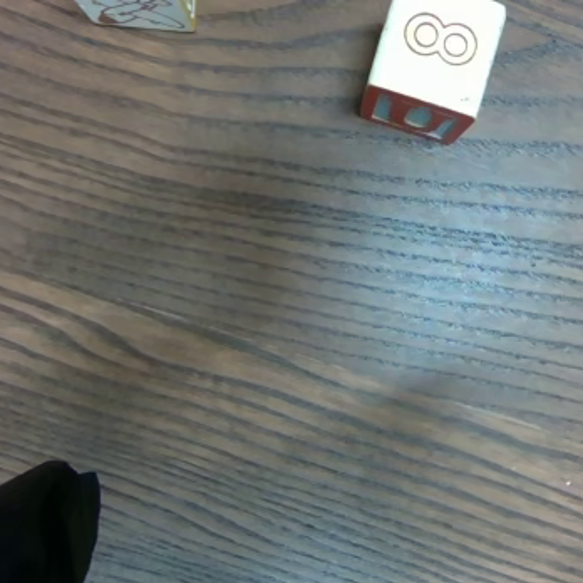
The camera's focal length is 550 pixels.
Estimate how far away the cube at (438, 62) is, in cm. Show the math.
Real span ≈ 3.0 cm
Edges: (380, 45), (488, 78)
Apparent span = √((488 − 380)² + (78 − 45)²) = 113 px
Distance from the camera = focal length × real span / apparent span = 550 × 3.0 / 113 = 14.6 cm
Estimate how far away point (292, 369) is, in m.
0.172
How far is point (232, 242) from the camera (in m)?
0.170
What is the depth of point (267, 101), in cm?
16.9
